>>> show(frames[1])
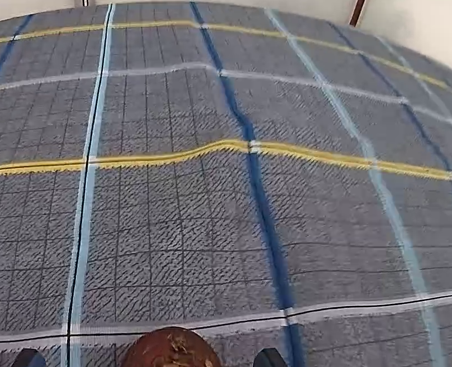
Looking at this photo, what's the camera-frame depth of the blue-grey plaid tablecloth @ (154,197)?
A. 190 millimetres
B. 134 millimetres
A. 190 millimetres
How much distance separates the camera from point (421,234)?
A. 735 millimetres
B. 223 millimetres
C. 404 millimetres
B. 223 millimetres
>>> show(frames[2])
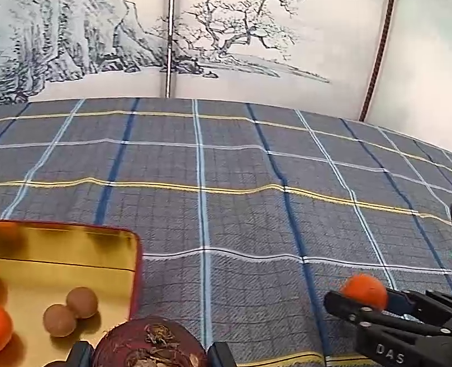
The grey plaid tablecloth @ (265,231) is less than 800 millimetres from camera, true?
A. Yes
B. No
A. Yes
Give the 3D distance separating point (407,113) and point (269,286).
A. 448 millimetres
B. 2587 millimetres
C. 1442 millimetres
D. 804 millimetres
D. 804 millimetres
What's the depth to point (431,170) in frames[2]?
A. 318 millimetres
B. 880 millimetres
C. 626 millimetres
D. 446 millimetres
C. 626 millimetres
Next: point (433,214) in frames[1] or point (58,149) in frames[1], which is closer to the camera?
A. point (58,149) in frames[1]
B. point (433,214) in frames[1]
A. point (58,149) in frames[1]
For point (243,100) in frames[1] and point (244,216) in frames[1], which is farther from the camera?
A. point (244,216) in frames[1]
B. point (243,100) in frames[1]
B. point (243,100) in frames[1]
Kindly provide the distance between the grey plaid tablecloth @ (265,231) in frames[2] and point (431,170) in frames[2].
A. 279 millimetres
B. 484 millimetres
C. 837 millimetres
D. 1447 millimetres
B. 484 millimetres
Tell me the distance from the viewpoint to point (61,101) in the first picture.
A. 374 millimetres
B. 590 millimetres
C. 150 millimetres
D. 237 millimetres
D. 237 millimetres
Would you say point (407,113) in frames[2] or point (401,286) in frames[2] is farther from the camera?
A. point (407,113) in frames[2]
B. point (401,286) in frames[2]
A. point (407,113) in frames[2]
